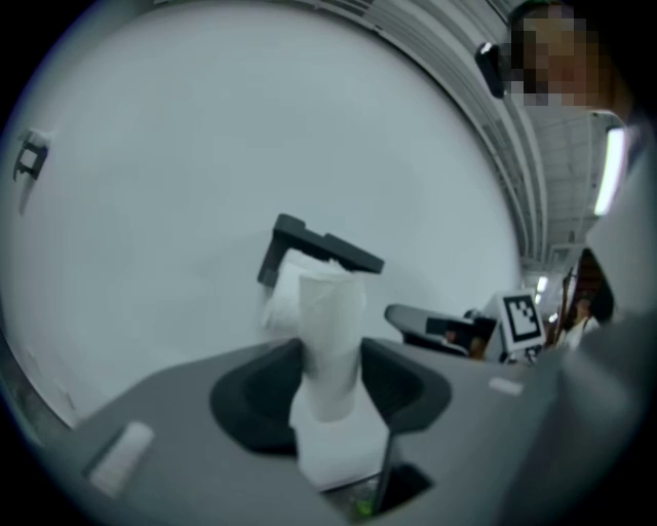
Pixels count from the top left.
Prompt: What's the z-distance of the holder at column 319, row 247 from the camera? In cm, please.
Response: 19.7 cm

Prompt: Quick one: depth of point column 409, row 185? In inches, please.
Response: 14.8 in

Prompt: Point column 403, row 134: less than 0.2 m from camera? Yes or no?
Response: No

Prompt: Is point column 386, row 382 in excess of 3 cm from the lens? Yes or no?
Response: Yes

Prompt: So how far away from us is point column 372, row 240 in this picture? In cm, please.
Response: 33.0 cm

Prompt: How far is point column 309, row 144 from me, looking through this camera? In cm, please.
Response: 27.8 cm

